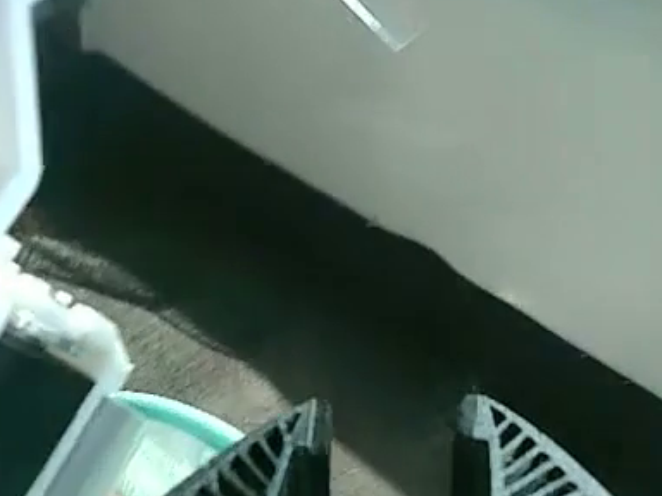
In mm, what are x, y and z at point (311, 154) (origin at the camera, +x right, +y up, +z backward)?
(-15, 73, -618)

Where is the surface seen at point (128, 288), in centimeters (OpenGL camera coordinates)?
(-12.8, -2.6, -50.6)

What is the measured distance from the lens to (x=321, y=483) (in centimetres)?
12.4

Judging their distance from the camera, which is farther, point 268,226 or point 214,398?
point 268,226

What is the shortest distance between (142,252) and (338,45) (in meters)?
0.196

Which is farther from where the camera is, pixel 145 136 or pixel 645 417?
pixel 145 136

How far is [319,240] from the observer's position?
56.1 cm

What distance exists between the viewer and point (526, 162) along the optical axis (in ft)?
1.572

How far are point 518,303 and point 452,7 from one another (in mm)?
198

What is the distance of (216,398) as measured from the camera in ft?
1.462

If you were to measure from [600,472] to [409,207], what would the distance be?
230 mm

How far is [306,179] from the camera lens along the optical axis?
0.629 meters

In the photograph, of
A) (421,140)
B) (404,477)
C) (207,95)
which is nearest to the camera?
(404,477)

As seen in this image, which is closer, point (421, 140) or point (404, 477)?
point (404, 477)

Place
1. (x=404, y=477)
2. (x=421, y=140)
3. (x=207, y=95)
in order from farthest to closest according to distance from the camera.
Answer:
(x=207, y=95) → (x=421, y=140) → (x=404, y=477)

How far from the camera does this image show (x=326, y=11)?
55.0 cm

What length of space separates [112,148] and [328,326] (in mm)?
241

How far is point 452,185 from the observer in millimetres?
529

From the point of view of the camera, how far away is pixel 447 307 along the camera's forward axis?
0.521 m

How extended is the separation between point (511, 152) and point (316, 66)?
0.170 meters

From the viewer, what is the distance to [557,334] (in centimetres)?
51.1

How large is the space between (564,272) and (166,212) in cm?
28.2

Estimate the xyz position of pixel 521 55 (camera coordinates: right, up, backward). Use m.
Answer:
(0.110, 0.111, -0.451)
